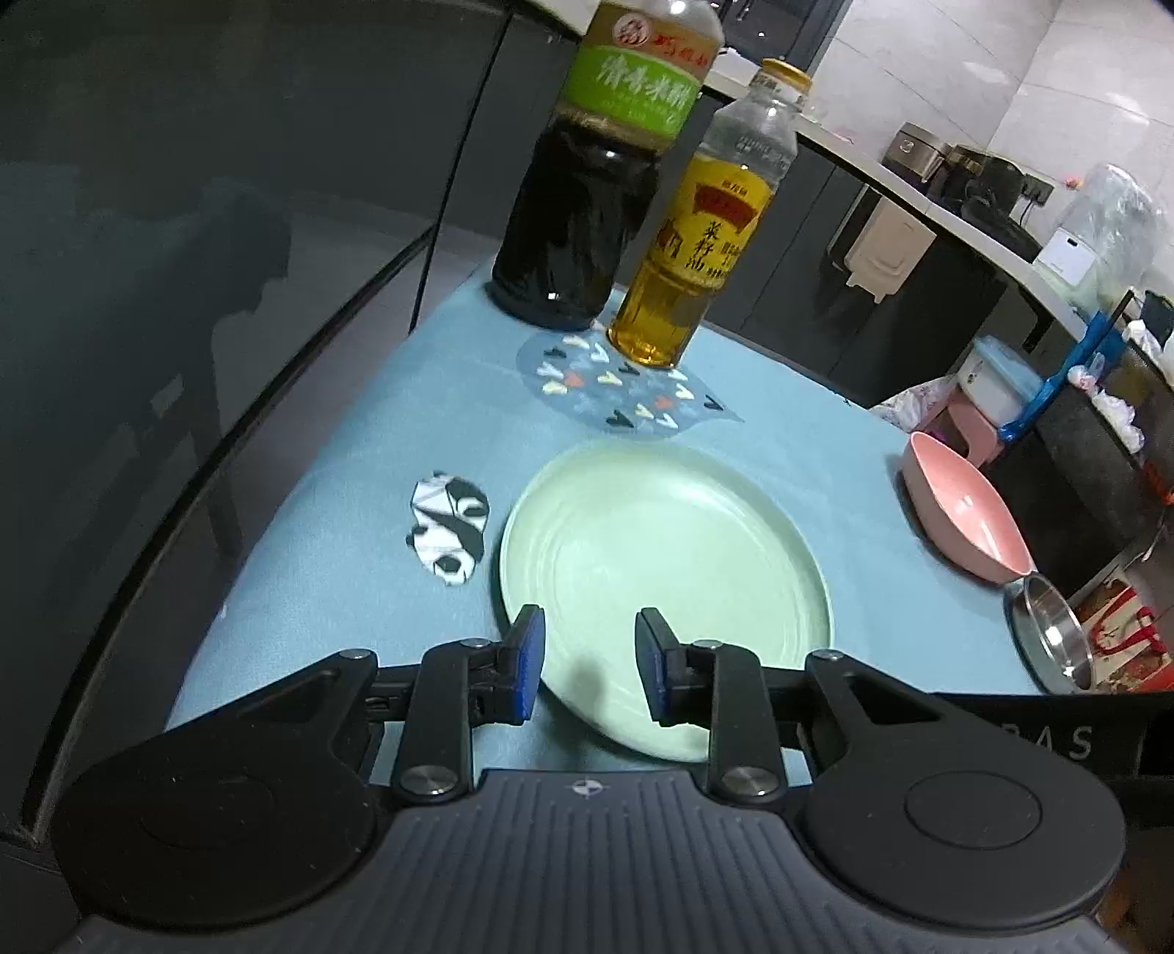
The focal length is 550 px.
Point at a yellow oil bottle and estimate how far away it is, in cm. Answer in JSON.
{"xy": [698, 235], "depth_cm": 28.5}
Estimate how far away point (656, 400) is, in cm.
32.4
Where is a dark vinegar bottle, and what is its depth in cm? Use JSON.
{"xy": [588, 184], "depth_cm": 27.2}
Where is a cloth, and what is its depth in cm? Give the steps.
Pixel: (624, 390)
Edges: (525, 341), (691, 427)
Apparent span = √((691 - 525)² + (427 - 341)²) = 187 px
Actual span ≈ 11.0 cm
Distance = focal length × actual span / apparent span = 550 × 11.0 / 187 = 32.4 cm
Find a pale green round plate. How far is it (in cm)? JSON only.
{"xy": [665, 580], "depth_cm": 21.0}
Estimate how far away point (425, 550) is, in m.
0.196
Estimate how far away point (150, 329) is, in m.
0.183
